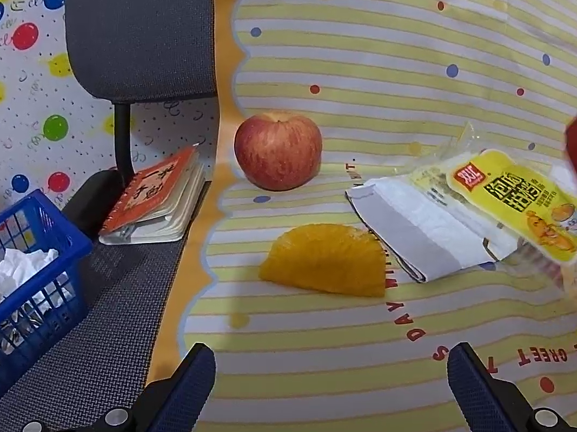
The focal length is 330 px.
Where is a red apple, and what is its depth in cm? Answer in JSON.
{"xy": [277, 146], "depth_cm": 25.5}
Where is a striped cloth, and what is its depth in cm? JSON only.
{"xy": [391, 17], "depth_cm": 24.3}
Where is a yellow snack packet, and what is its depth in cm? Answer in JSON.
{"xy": [523, 200], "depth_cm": 22.6}
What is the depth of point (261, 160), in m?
0.259
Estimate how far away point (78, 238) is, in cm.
14.7
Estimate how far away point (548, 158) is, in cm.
36.6
